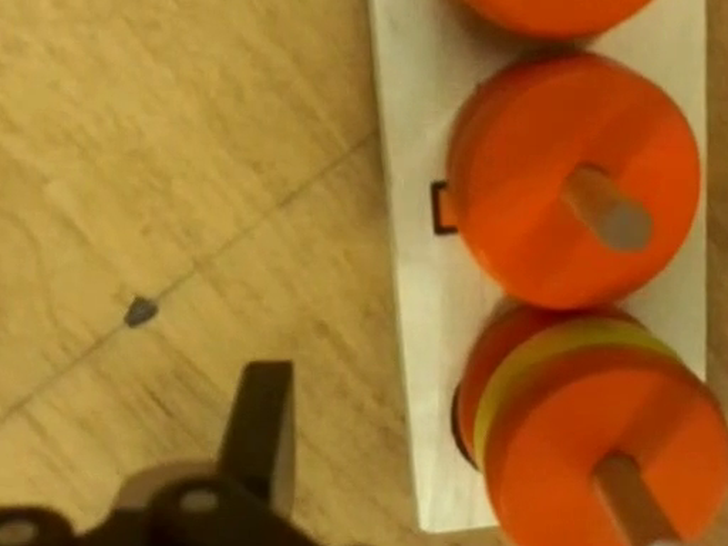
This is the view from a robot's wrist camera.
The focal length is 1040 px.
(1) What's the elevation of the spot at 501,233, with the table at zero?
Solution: 3.3 centimeters
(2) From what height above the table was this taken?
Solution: 17.7 centimeters
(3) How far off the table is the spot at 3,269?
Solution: 0.0 centimeters
